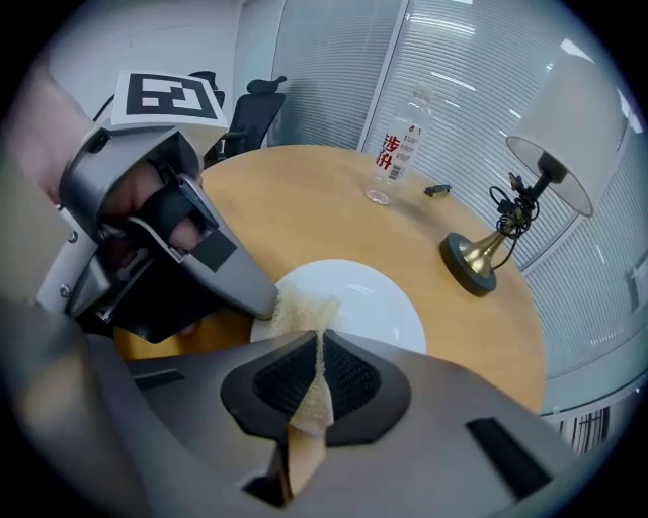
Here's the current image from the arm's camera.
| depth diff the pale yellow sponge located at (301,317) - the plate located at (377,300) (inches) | -1.1 |
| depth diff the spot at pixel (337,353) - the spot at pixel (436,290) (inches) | -3.7 |
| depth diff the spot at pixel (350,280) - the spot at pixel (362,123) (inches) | -21.6 |
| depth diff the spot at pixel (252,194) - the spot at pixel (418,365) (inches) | 7.3 |
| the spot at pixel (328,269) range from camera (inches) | 6.1 |
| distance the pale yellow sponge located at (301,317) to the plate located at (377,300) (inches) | 3.0 |
